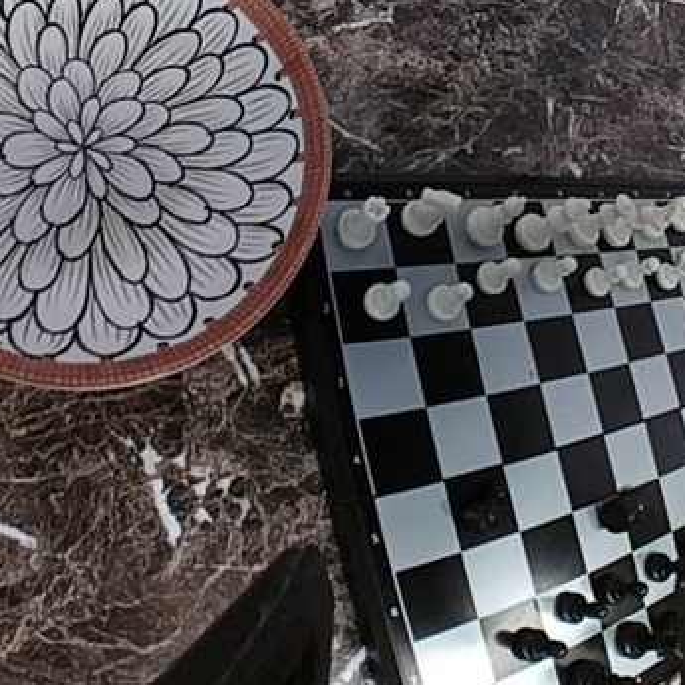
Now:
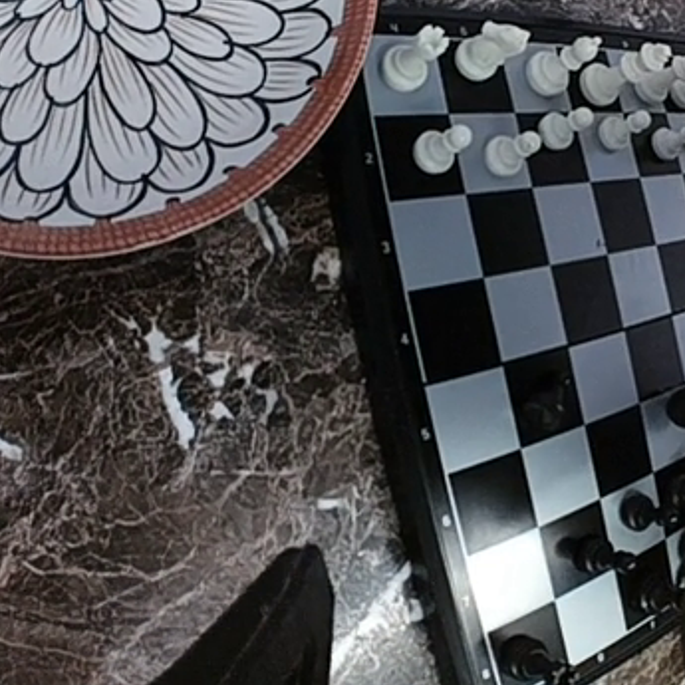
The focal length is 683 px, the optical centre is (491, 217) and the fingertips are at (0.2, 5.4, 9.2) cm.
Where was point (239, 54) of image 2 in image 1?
[216, 219]
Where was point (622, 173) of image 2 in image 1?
[555, 311]
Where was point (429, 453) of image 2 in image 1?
[379, 555]
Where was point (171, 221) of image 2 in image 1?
[161, 362]
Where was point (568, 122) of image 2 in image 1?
[500, 271]
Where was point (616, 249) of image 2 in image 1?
[548, 378]
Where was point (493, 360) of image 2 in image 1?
[435, 476]
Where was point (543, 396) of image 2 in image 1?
[479, 507]
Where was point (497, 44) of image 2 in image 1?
[434, 207]
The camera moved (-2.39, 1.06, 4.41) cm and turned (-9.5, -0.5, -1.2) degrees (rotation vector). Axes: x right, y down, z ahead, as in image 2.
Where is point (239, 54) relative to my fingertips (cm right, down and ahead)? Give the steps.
Match in image 1: (216, 219)
Lens distortion: too large to triangulate
Estimated depth: about 22.1 cm
Right of the camera: about -8.7 cm
Down from the camera: about -5.6 cm
Offset = (right, down, depth) - fingertips = (-8.7, -5.6, 22.1) - (0.2, 5.4, 9.2) = (-8.9, -11.0, 12.9) cm
If I closed now, would that point be between the fingertips? no
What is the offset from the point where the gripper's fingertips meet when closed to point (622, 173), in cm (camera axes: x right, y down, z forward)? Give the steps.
Match in image 1: (555, 311)
Lens distortion: small
With the camera's turn undone = (555, 311) rotated by (9.5, 0.5, 1.2) degrees = (560, 199)
Disparity in x = 560 - 622 = -62 px
Pixels from centre = 560 - 491 = 69 px
Depth = (focal length * move right - pixels from centre * move ahead) / disparity = (683 * (-2.39) - 69 * 4.41) / (-62) = (-1632.37 - 304.29) / (-62) = -1936.66 / (-62) = 31.2 cm
Right of the camera = (x - centre x) * depth / focal length = (622 - 491) * 31.2 / 683 = 6.0 cm
Down from the camera = (y - centre y) * depth / focal length = (173 - 217) * 31.2 / 683 = -2.0 cm
Offset = (right, down, depth) - fingertips = (6.0, -2.0, 31.2) - (0.2, 5.4, 9.2) = (5.8, -7.4, 22.0) cm
If I closed now, would that point be between the fingertips? no
